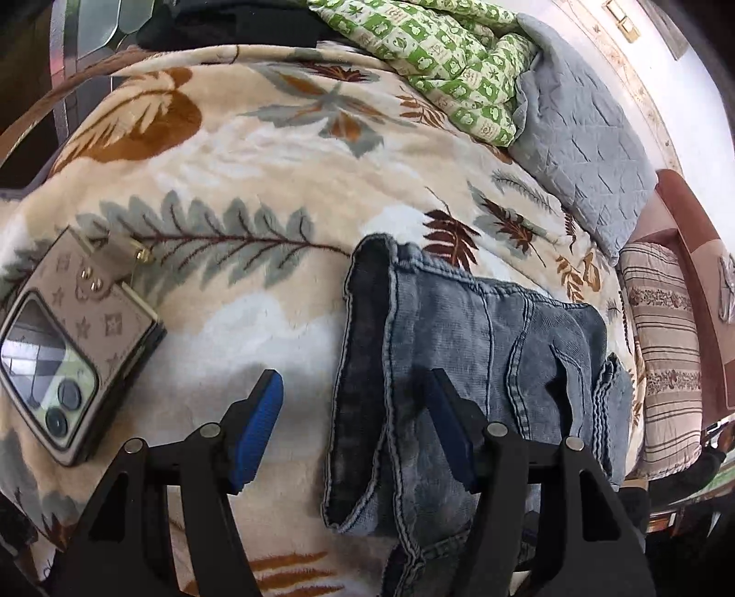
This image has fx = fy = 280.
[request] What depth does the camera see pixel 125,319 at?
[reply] approximately 8.5 centimetres
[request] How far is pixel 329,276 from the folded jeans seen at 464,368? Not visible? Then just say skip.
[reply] approximately 8.8 centimetres
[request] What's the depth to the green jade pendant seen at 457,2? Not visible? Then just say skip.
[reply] skip
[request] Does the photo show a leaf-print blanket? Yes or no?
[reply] yes
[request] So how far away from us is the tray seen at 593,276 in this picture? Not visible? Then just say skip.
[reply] skip
